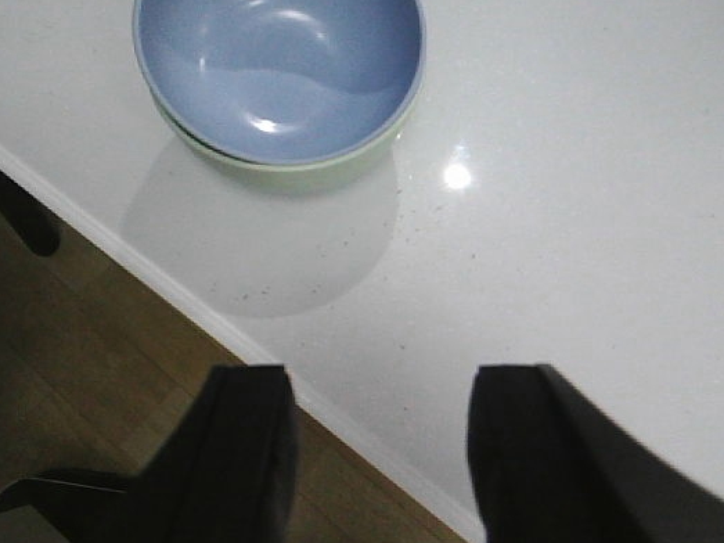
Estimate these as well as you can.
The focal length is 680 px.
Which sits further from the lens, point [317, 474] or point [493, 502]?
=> point [317, 474]
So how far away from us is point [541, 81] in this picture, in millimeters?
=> 395 mm
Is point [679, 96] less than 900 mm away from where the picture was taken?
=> yep
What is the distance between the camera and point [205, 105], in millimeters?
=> 342 mm
